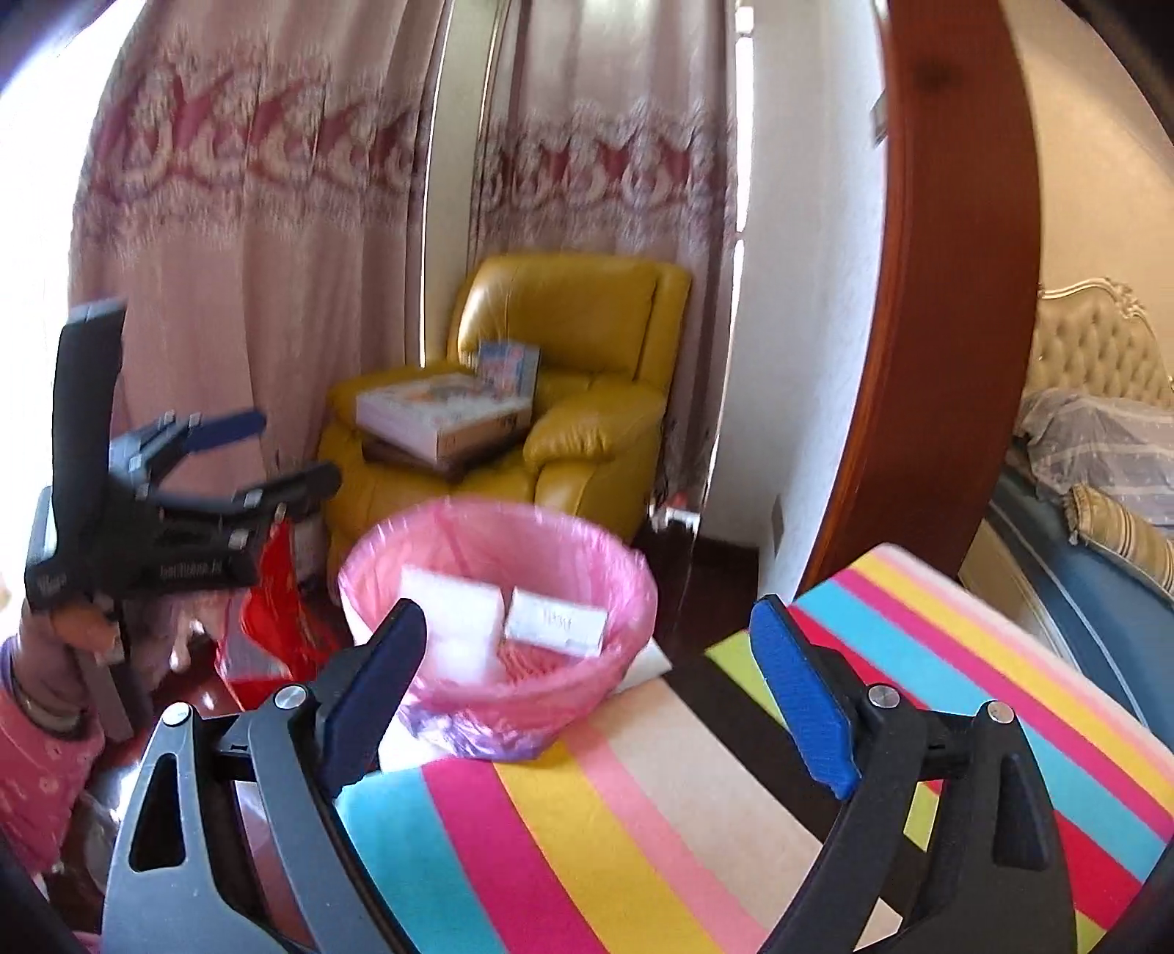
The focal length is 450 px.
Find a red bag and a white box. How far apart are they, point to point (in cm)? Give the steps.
Red bag: at (257, 624), depth ≈ 63.5 cm
White box: at (555, 624), depth ≈ 29.6 cm
Difference across the image ≈ 60.9 cm
Depth difference = 63.5 − 29.6 = 33.9 cm
Distance = √(difference across the image² + depth difference²) = √(60.9² + 33.9²) = 69.7 cm
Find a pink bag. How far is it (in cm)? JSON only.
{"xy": [624, 586], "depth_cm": 36.1}
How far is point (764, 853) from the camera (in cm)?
17.7
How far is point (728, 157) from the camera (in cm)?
120.5
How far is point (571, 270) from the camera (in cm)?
140.5
